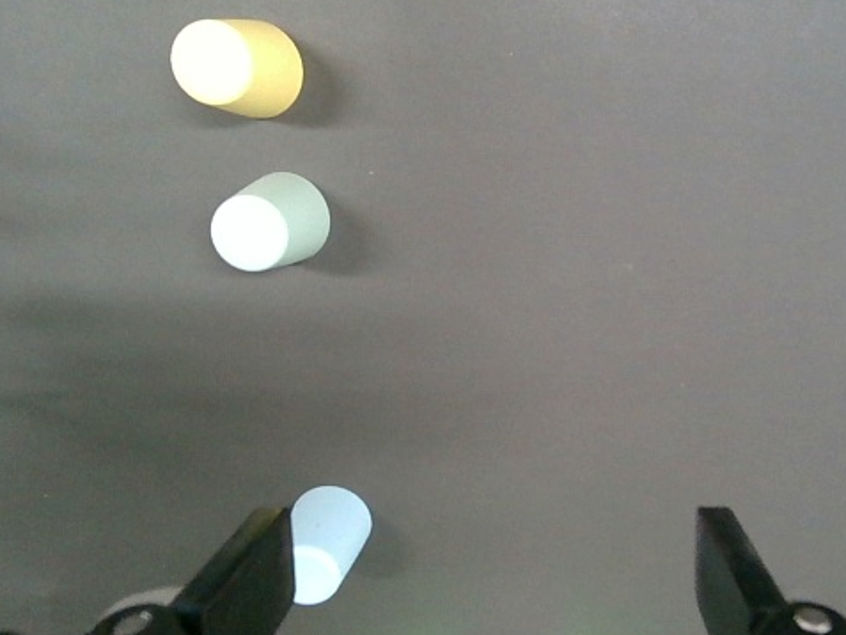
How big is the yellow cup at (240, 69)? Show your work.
Physical size ≈ 10.1 cm
Edge pixels: (172, 69), (302, 69)
Size in pixels = 302 - 172 = 130 px
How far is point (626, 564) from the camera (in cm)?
67.3
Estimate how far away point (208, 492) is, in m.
0.645
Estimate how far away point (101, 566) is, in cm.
66.3
